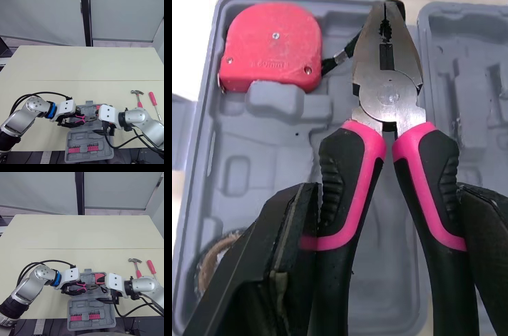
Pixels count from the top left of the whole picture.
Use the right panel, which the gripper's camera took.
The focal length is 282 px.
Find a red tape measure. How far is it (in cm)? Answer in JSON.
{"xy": [268, 47], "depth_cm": 16.2}
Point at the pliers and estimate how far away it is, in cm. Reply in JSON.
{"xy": [386, 101], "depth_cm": 10.2}
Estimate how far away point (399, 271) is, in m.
0.152
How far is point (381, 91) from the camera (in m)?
0.104
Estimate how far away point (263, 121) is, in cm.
16.4
